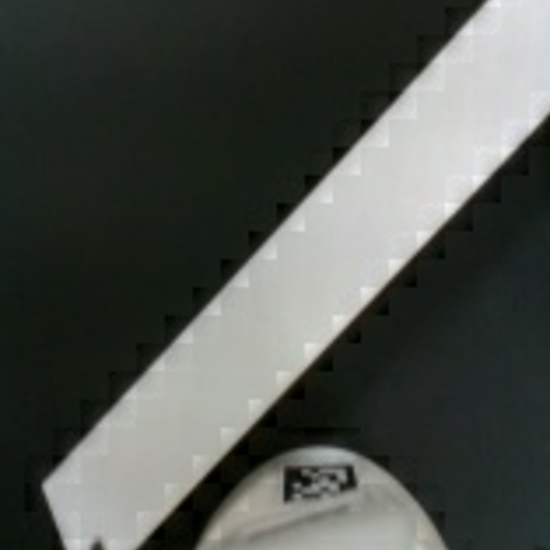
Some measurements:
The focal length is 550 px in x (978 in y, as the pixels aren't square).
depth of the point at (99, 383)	6.7in
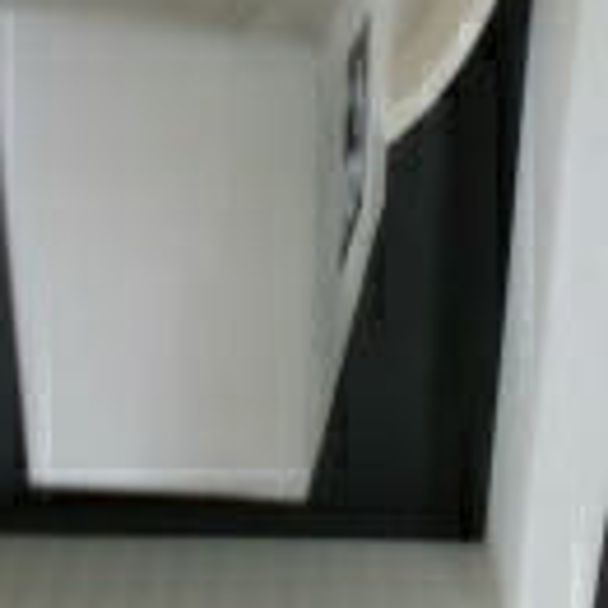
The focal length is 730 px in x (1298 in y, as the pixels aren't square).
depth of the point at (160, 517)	8.3in
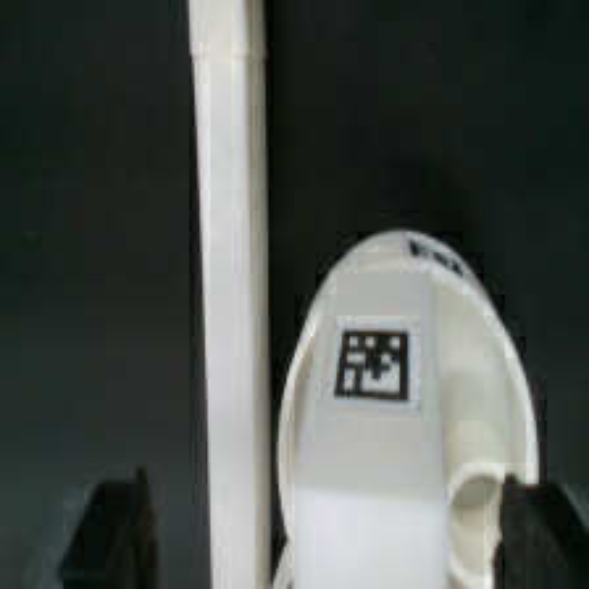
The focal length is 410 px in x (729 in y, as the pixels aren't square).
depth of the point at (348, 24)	6.8in
